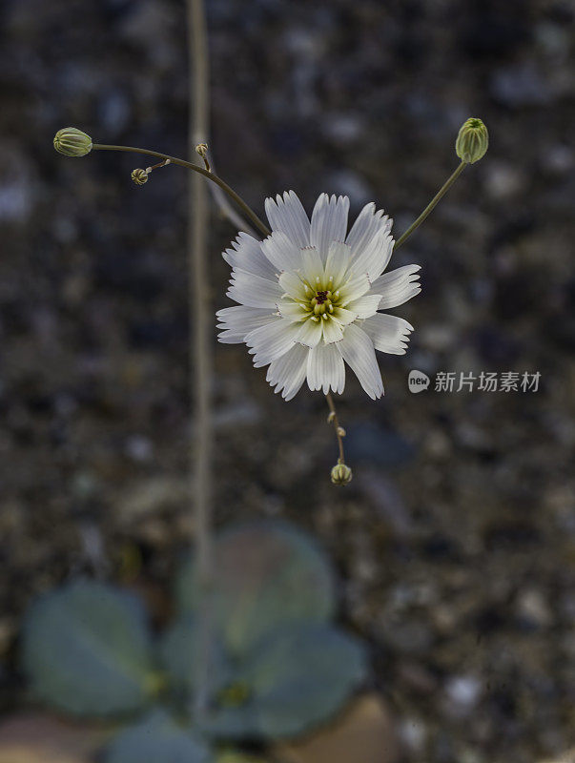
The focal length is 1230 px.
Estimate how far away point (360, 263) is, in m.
0.188
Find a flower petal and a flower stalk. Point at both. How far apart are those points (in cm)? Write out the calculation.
Flower petal: pixel (361, 360), depth ~ 18.5 cm
Flower stalk: pixel (196, 170), depth ~ 17.7 cm
Gap across the image ~ 3.6 cm
Depth gap = 18.5 - 17.7 = 0.8 cm
Straight-line distance = sqrt(gap across the image**2 + depth gap**2) = sqrt(3.6**2 + 0.8**2) = 3.7 cm
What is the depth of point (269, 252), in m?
0.185
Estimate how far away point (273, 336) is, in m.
0.188
